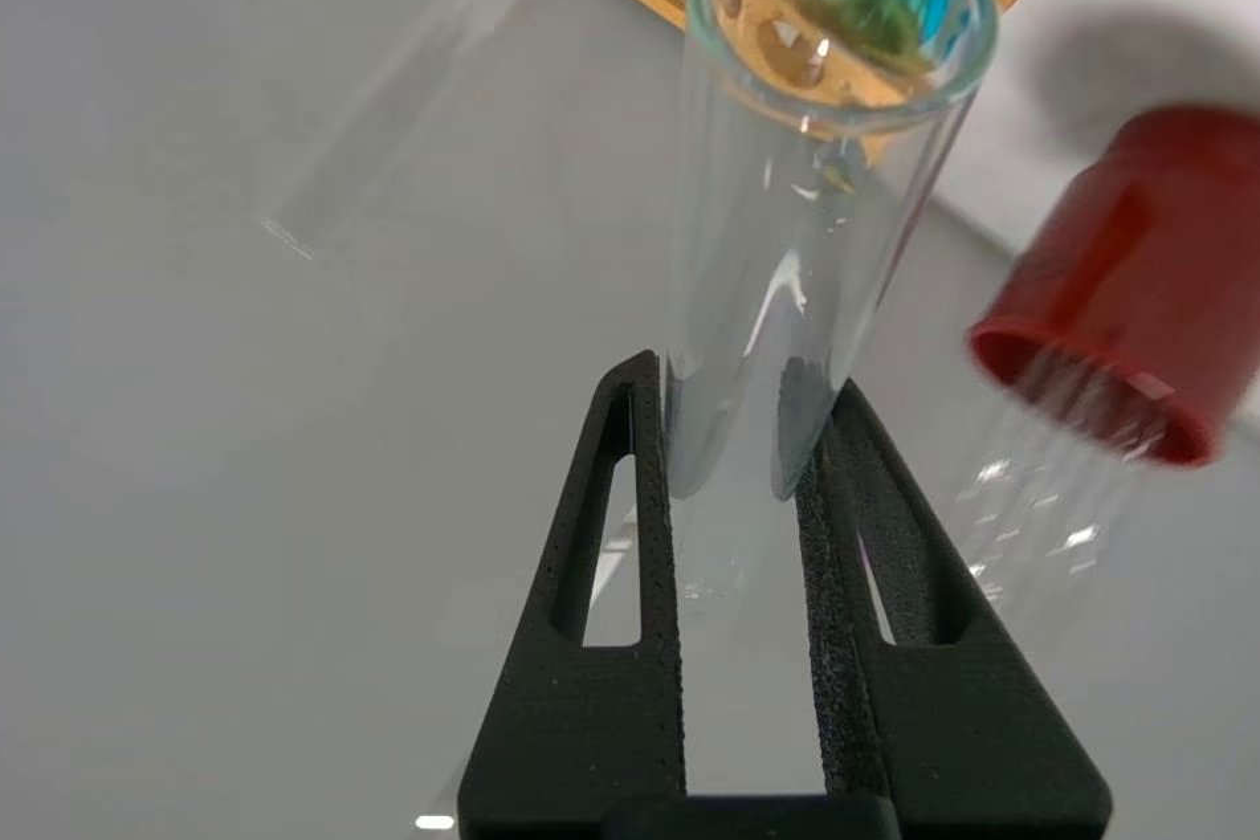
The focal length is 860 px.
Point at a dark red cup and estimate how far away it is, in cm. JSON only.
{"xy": [1155, 272], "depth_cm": 24.1}
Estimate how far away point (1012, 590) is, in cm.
42.4
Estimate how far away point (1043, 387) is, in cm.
30.7
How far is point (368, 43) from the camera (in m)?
0.40
